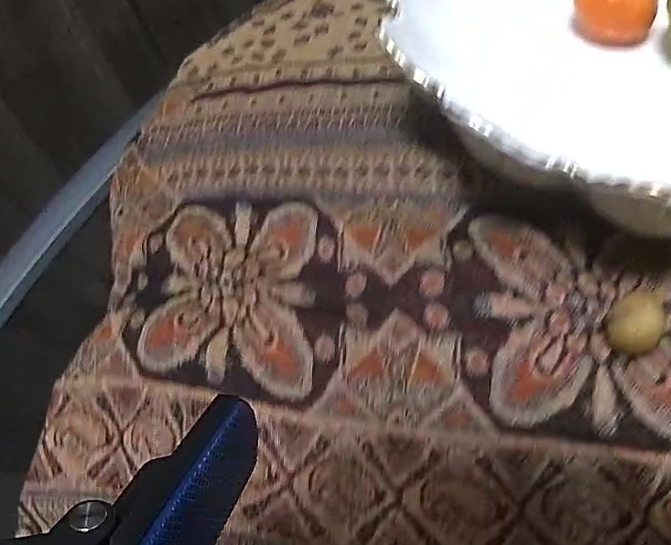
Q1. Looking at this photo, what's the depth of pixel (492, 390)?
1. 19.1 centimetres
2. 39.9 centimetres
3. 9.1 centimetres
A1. 1.

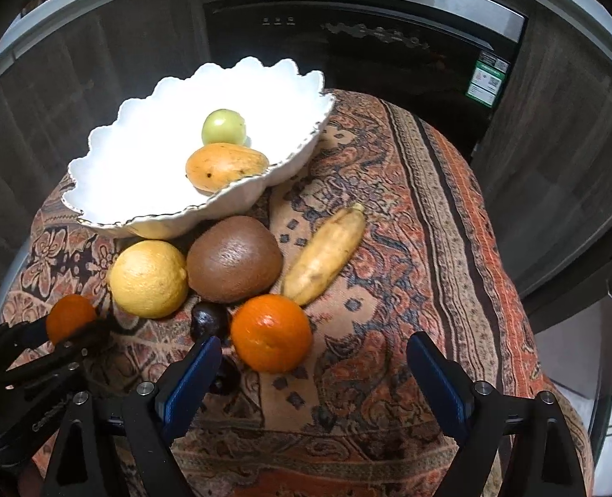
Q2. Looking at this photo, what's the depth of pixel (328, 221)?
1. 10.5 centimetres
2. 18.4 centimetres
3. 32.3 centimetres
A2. 2.

